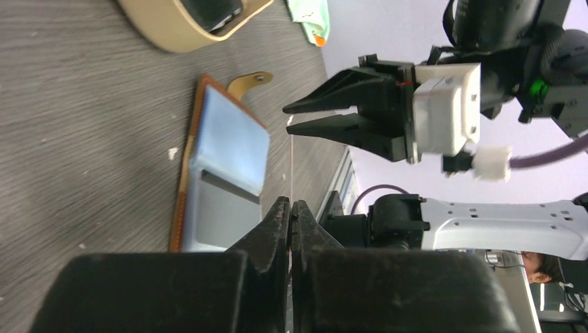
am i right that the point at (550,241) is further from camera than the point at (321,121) yes
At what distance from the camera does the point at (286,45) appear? about 0.445 m
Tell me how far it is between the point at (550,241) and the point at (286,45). about 0.438 m
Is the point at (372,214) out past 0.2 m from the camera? yes
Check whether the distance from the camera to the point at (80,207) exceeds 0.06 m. yes
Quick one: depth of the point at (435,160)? about 0.703 m
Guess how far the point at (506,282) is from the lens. about 0.885 m
